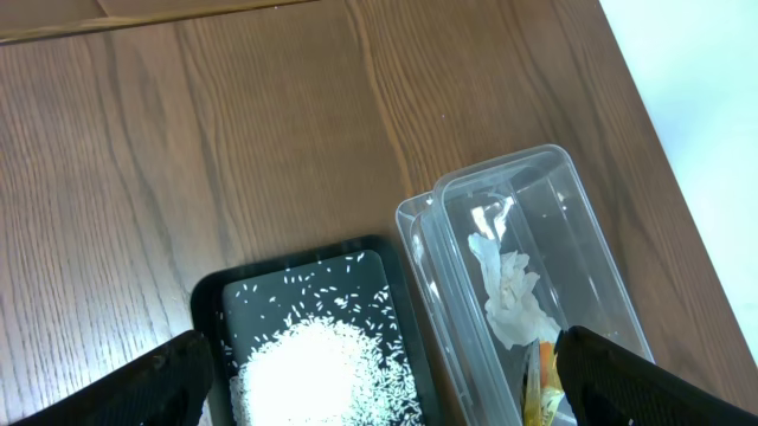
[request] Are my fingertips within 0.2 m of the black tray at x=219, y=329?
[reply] No
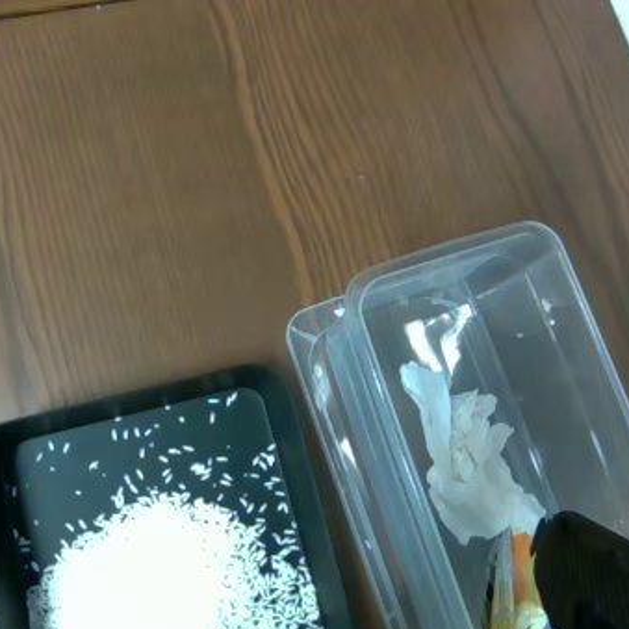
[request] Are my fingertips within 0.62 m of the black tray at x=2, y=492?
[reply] Yes
